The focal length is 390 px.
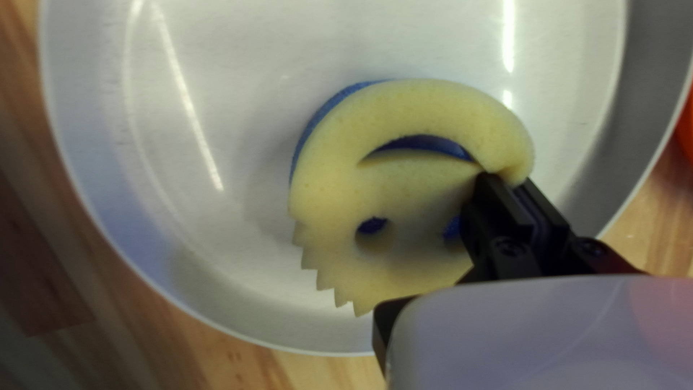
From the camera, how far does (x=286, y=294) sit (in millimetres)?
203

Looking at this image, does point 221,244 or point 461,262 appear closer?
point 461,262

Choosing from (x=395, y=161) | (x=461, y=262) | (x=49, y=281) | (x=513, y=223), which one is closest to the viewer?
(x=513, y=223)

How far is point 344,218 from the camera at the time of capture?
150 mm

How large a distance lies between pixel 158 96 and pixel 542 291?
0.15 metres

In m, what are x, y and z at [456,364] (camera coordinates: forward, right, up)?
(0.065, 0.019, -0.027)

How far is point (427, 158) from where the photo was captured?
5.53 inches

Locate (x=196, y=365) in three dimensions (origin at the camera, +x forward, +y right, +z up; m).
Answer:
(0.219, -0.085, -0.094)

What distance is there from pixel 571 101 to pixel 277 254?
16.1 centimetres

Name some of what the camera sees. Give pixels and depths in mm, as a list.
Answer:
- plate (239,288): 194 mm
- yellow smiley sponge (404,180): 144 mm

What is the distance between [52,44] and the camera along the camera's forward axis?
12.0 centimetres

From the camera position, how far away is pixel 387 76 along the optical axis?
6.42 inches

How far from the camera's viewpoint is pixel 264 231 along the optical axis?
7.31 inches

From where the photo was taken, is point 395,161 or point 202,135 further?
point 202,135

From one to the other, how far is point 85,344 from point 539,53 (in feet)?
0.87

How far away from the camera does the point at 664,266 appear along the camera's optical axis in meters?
0.25

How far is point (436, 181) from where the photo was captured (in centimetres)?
14.5

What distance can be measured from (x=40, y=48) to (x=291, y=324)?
154 mm
